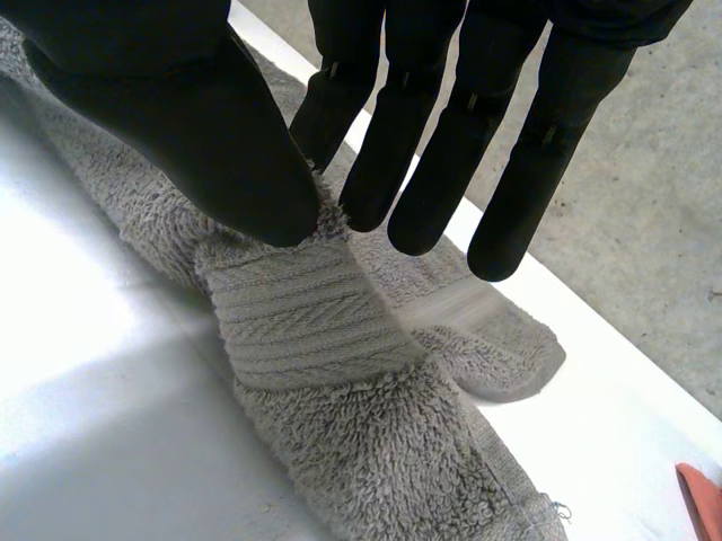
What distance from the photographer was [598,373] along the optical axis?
0.401m

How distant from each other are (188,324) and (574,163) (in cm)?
55.7

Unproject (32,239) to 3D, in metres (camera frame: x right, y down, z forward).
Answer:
(-0.123, -0.010, 0.167)

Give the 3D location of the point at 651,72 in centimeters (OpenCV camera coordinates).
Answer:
(34.9, -23.1, 52.1)

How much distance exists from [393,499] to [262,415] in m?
0.049

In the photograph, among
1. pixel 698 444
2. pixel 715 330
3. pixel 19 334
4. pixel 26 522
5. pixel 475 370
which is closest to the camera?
pixel 26 522

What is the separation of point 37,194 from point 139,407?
0.109 meters

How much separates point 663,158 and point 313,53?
1.814ft

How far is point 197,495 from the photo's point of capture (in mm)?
130

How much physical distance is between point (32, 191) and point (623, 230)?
0.606 meters

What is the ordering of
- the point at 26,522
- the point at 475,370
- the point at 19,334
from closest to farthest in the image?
the point at 26,522, the point at 19,334, the point at 475,370

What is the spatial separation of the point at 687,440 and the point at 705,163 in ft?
1.029

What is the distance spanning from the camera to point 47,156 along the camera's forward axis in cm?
20.6

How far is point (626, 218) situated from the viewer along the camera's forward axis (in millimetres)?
557

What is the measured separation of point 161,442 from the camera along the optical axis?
13.6cm

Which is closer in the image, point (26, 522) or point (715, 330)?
point (26, 522)

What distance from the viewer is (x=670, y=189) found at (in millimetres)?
529

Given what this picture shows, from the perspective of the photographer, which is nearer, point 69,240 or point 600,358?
point 69,240

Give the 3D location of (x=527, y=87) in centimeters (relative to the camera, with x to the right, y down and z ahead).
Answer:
(22.9, -24.2, 59.3)

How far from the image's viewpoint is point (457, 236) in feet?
1.560

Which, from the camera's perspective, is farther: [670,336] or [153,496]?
[670,336]

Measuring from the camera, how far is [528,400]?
0.283 m

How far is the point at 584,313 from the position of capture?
0.547 m
